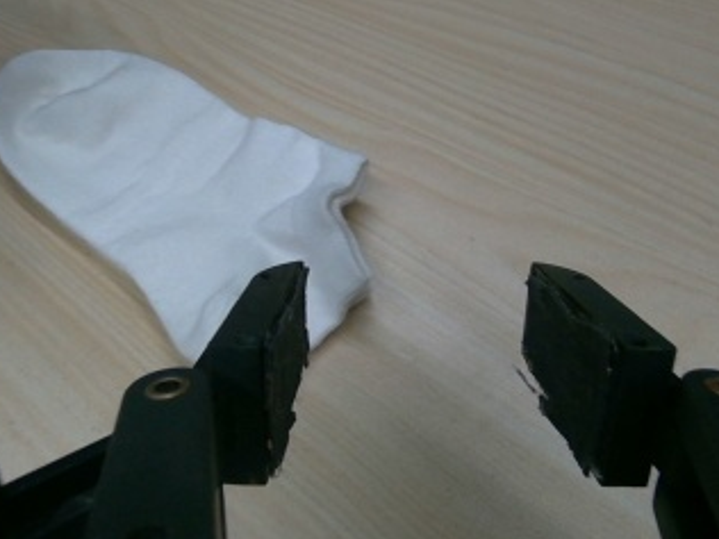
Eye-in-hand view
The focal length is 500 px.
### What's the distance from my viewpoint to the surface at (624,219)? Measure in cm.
18.3

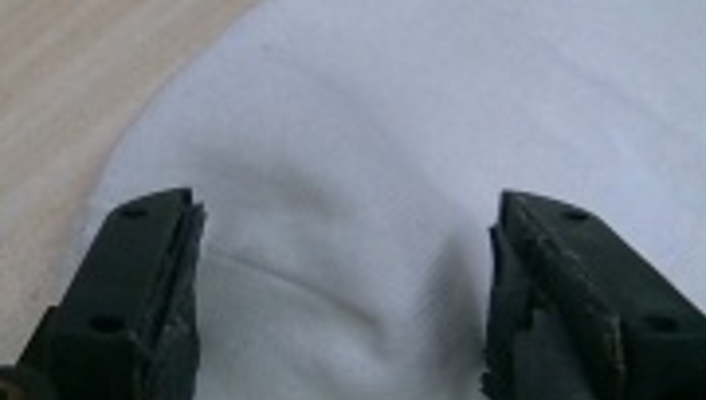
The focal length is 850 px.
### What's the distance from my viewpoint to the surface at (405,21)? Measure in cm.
12.8

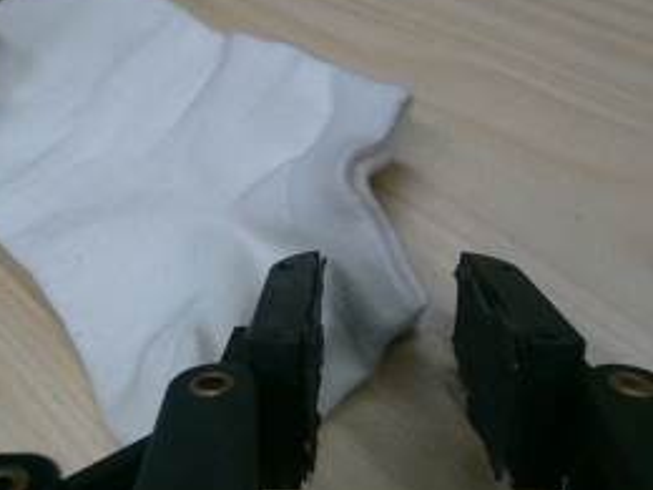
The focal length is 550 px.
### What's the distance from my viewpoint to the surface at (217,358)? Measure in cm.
8.9

